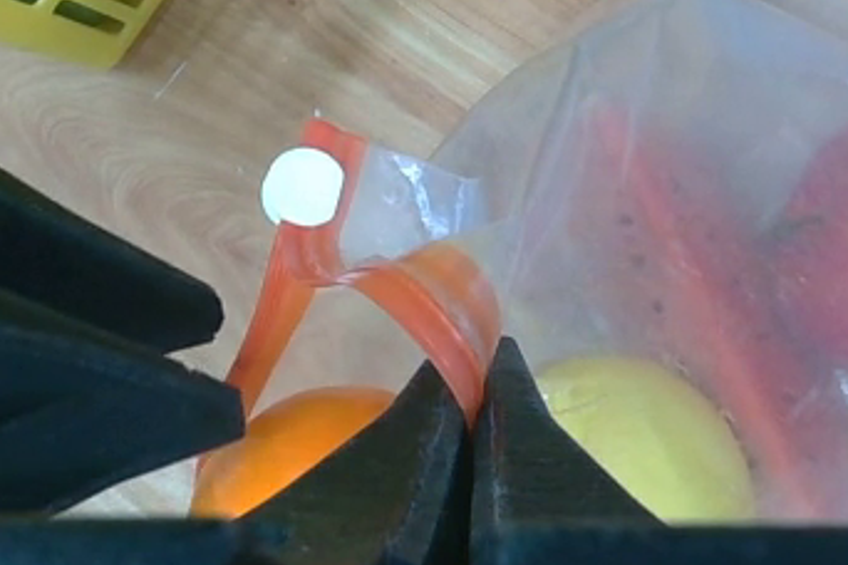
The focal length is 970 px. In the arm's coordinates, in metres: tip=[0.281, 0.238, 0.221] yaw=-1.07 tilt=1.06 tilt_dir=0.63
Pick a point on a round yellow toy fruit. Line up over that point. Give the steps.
Round yellow toy fruit: at (631, 412)
Spot straight below the gripper: (625, 389)
Error right in the image ≈ 0.002 m
Error up in the image ≈ -0.007 m
Image right, in the arm's axes = (cos(yaw), sin(yaw)) = (cos(-1.07), sin(-1.07)) = (0.480, -0.877)
Image up, in the arm's axes = (-sin(yaw), cos(yaw)) = (0.877, 0.480)
Move = error right · image right + error up · image up = 0.002 · (0.480, -0.877) + (-0.007) · (0.877, 0.480) = (-0.005, -0.005) m
New position = tip + move = (0.281, 0.238) + (-0.005, -0.005) = (0.276, 0.233) m
Distance to move = √((-0.005)² + (-0.005)²) = 0.007 m
Already lined up (within 0.02 m)? 0.007 < 0.02, so yes
